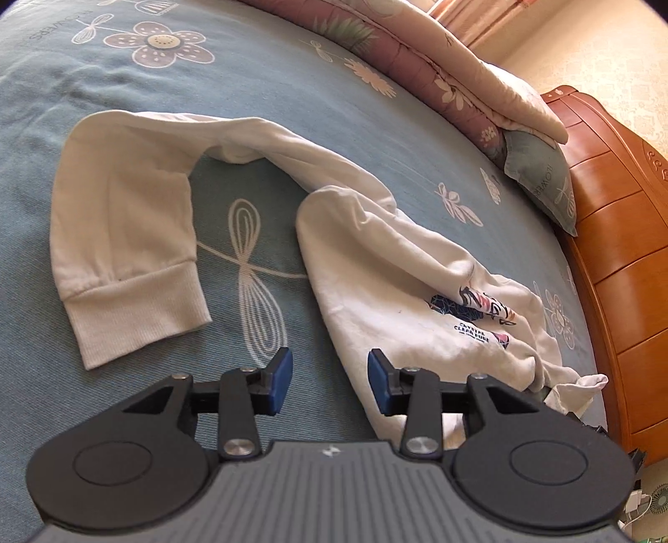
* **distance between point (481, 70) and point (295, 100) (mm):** 699
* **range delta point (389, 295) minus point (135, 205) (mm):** 82
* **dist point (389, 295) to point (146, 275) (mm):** 193
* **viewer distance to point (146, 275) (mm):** 173
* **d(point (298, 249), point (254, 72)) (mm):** 302
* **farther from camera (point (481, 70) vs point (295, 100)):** point (481, 70)
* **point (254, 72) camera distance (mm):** 362
